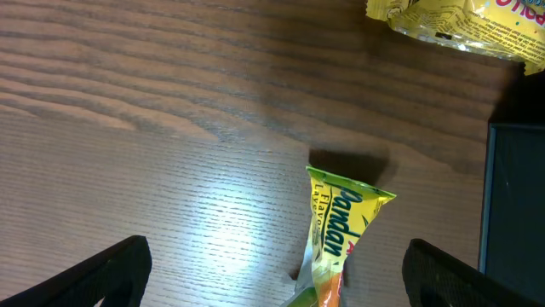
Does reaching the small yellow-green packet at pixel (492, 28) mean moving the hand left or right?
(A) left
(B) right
B
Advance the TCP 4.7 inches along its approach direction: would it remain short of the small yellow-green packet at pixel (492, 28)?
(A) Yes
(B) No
B
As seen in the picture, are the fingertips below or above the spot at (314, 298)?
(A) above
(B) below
A
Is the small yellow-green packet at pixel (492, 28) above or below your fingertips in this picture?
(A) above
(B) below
A
